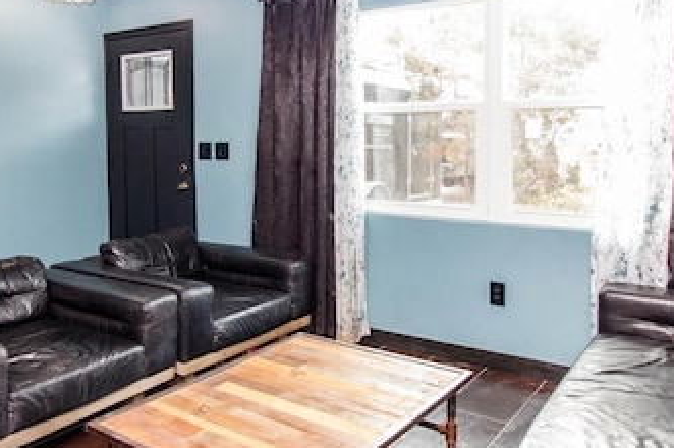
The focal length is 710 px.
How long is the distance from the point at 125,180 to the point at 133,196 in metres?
0.16

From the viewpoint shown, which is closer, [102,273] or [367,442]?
[367,442]

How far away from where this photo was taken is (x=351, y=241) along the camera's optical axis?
14.4ft

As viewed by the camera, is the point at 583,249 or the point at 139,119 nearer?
the point at 583,249

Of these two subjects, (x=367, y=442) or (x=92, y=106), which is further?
(x=92, y=106)

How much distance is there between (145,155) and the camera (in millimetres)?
5548

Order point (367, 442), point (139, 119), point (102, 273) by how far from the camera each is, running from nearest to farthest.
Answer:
point (367, 442) → point (102, 273) → point (139, 119)

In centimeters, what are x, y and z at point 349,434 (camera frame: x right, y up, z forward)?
(4, -66, 217)

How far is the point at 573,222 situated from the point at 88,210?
3.73m

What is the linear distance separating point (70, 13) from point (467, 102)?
3.19 meters

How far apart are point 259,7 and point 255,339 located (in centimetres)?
226

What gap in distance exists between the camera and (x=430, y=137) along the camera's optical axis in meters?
4.33

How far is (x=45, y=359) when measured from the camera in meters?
2.87

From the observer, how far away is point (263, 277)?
4.36 meters

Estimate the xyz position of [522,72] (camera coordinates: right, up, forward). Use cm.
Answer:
(98, 80, 401)

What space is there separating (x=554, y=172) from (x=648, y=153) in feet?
1.73

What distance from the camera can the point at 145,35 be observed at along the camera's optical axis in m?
5.46

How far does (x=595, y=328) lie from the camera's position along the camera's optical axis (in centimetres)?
375

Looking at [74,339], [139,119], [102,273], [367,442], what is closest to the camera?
[367,442]

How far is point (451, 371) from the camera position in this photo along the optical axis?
9.07 feet

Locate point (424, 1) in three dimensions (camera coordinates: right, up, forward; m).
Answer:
(0.48, 1.25, 4.22)

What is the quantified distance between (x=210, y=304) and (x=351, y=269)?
109 cm

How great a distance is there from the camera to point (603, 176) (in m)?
3.61
